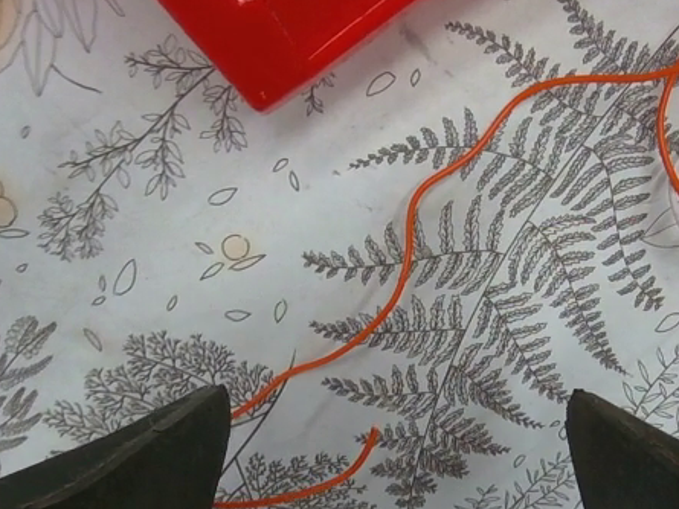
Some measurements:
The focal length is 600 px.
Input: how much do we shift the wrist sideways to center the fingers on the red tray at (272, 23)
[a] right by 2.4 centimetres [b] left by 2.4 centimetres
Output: b
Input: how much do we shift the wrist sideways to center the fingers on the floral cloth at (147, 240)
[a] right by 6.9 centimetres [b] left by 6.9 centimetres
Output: b
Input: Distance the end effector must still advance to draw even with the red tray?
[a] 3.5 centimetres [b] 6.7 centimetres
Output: a
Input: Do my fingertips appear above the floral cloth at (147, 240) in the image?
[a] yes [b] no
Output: b
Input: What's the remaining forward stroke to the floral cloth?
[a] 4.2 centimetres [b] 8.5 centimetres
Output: a
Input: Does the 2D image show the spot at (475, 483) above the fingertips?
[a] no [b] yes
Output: a
